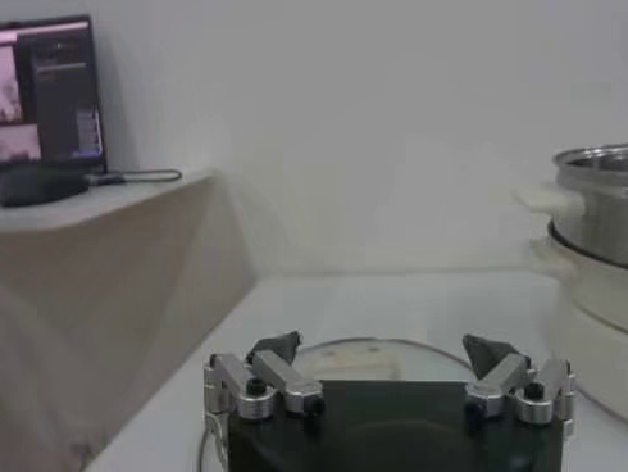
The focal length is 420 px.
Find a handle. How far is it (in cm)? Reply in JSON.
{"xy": [546, 199], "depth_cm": 36.9}
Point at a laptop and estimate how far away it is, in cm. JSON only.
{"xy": [27, 99], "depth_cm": 72.3}
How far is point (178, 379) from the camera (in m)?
0.496
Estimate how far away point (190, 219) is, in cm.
79.3
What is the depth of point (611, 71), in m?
0.623
